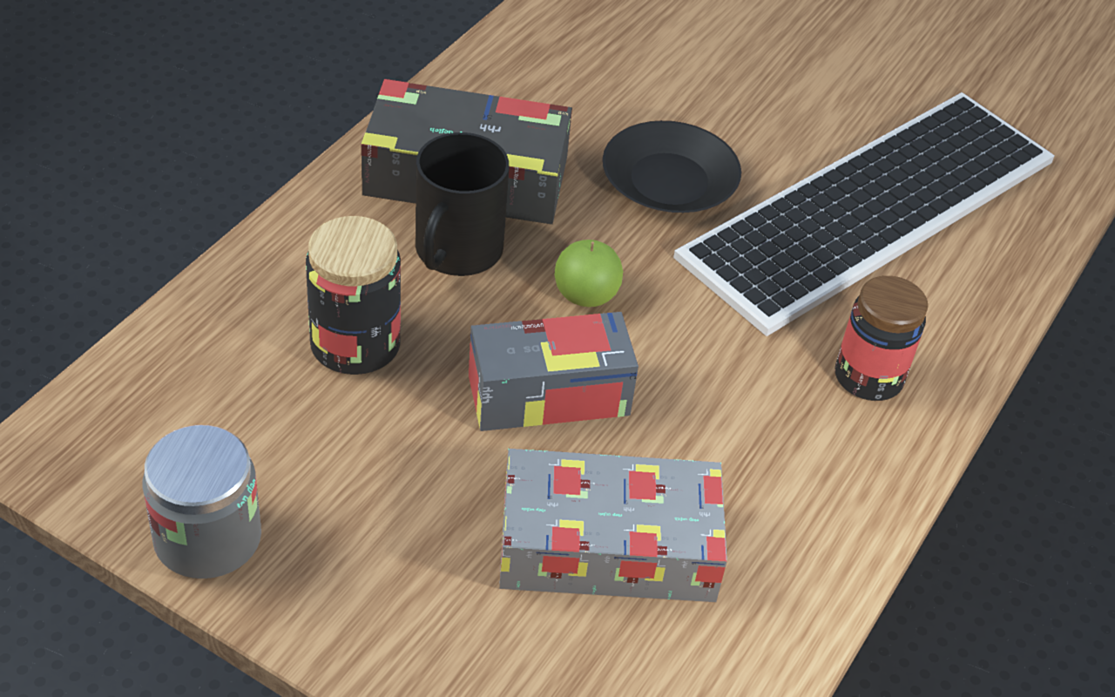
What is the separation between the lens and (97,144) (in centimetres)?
257.4

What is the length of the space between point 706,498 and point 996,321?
419 millimetres

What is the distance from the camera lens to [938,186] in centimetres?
165.4

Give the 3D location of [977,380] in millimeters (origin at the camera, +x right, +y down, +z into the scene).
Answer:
(392, 30, 1495)

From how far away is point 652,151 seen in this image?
1.675m

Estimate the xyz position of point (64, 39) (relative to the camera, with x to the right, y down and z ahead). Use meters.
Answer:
(-0.845, -0.530, 2.750)

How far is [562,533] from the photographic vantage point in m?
1.267

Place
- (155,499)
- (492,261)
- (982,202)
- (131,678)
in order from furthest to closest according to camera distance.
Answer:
(131,678) > (982,202) > (492,261) > (155,499)

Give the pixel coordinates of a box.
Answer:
(489,117)

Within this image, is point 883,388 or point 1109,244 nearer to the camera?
point 883,388

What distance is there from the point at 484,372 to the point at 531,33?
58.1 cm

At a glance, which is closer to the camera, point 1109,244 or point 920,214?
point 920,214

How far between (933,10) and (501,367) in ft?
2.731

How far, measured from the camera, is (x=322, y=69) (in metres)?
2.748

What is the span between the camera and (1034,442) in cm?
229.3

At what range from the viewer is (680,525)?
4.201 feet

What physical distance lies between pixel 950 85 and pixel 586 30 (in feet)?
1.358

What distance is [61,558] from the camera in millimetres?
2036
